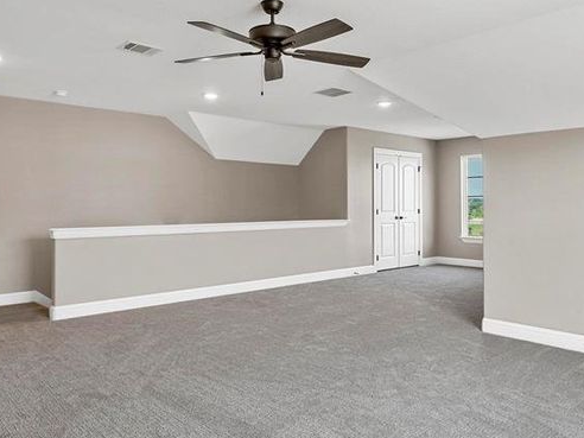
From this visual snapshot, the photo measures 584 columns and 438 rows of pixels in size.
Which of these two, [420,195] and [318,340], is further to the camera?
[420,195]

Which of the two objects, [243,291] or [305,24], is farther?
[243,291]

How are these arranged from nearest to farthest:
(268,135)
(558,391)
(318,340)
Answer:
(558,391) → (318,340) → (268,135)

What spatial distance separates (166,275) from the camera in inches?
227

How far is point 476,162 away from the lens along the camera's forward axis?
8795mm

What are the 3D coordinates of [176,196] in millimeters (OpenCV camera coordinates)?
(-1709, -345, 7199)

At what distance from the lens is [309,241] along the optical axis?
23.8ft

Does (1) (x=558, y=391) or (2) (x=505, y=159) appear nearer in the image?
(1) (x=558, y=391)

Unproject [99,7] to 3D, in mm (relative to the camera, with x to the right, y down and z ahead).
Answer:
(-1241, -1372, 3107)

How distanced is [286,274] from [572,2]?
199 inches

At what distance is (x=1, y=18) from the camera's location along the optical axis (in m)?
3.30

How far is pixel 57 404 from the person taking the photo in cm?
297

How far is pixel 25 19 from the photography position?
3322 mm

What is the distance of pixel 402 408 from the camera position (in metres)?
2.81

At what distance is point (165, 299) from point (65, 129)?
8.34ft

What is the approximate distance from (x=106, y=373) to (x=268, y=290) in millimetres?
3271

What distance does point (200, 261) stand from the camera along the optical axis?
607 centimetres

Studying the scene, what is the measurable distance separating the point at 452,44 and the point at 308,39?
129cm

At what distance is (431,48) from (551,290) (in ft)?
7.56

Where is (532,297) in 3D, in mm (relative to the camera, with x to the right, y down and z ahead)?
(2145, 694, 4151)

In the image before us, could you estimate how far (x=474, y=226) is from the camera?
882 centimetres

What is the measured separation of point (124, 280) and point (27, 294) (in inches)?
56.3

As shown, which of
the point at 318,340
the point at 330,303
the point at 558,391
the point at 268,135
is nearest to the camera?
the point at 558,391
